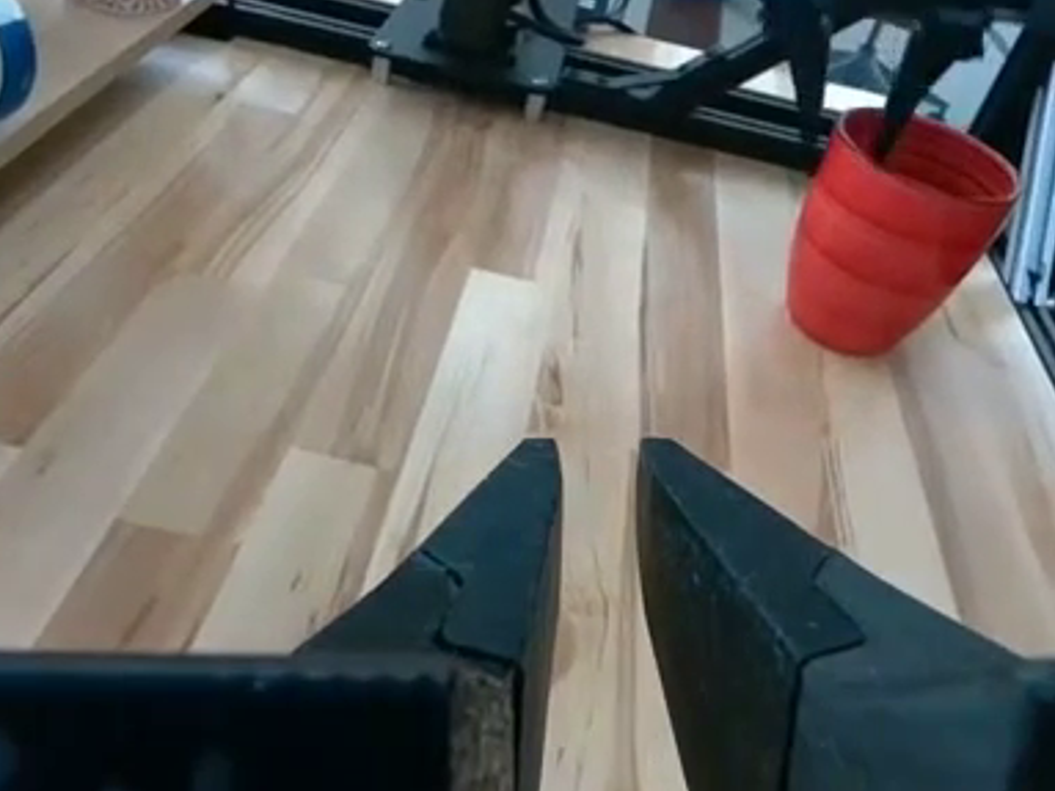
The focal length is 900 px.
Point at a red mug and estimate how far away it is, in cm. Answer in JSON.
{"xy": [893, 235], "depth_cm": 40.7}
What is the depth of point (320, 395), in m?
0.37
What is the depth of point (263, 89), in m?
0.56
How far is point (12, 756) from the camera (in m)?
0.04
